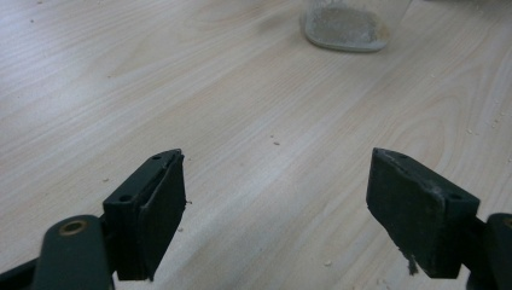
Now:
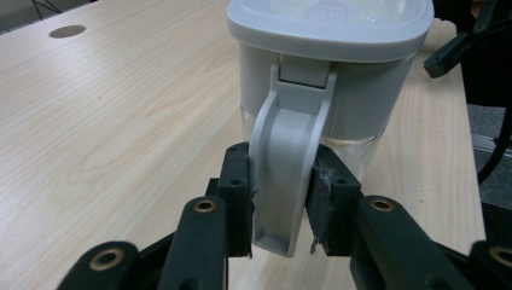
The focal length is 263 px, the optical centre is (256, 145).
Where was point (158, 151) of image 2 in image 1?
[261, 21]
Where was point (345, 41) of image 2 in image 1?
out of view
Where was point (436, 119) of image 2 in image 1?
out of view
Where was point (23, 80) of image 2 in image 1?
out of view
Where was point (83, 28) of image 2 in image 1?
out of view
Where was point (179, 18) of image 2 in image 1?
out of view
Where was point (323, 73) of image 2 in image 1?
out of view
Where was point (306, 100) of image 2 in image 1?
out of view
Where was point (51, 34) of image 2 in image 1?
out of view
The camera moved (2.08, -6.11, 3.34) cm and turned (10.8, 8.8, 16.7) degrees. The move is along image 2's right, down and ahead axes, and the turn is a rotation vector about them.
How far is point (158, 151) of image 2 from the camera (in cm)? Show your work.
In image 1: (261, 21)
Lens distortion: small
Corrected for the turn = (261, 21) rotated by (-10.8, -8.8, -16.7) degrees = (194, 84)
Shift in y = 84 - 151 = -67 px
Pixels from centre = 84 - 145 = -61 px
Depth = (focal length × move down - pixels from centre × move ahead) / shift = (263 × (-6.11) - (-61) × 3.34) / (-67) = (-1606.93 - (-203.74)) / (-67) = -1403.19 / (-67) = 20.9 cm
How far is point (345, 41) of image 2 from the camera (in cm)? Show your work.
In image 1: out of view, so can't triangulate
Depth ≈ 6.9 cm
